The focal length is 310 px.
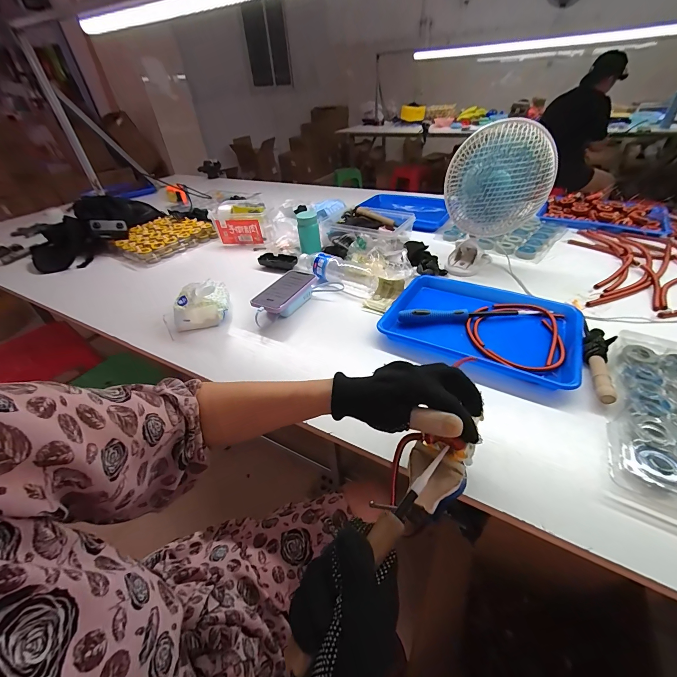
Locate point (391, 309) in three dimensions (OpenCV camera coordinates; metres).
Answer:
(0.110, -0.060, 0.645)

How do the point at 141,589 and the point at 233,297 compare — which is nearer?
the point at 141,589

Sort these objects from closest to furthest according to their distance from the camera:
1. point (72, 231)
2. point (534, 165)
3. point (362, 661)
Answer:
point (362, 661)
point (534, 165)
point (72, 231)

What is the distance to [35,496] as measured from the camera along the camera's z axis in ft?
0.582

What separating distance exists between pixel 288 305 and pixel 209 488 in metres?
0.893

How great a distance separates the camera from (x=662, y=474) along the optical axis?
0.362 m

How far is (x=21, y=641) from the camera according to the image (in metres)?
0.157

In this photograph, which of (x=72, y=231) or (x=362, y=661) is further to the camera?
(x=72, y=231)

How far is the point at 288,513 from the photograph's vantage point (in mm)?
493

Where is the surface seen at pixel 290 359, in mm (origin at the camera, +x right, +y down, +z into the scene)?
(-94, 41, 613)

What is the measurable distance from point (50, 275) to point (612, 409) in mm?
1364

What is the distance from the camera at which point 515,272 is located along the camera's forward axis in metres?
0.797

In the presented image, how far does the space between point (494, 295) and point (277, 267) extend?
22.04 inches

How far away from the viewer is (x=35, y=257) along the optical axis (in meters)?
1.039

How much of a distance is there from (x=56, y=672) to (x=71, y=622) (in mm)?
20

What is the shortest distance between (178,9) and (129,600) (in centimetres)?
126.4

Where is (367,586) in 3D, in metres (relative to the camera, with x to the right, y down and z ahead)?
(0.023, 0.192, 0.242)

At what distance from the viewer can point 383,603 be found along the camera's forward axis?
236mm

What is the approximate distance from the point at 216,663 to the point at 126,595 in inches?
7.93

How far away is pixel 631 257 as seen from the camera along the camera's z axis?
791mm

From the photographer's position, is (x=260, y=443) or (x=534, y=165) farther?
(x=260, y=443)

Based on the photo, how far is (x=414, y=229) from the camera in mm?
1005

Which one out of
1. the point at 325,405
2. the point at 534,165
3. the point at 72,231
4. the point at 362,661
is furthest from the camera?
the point at 72,231
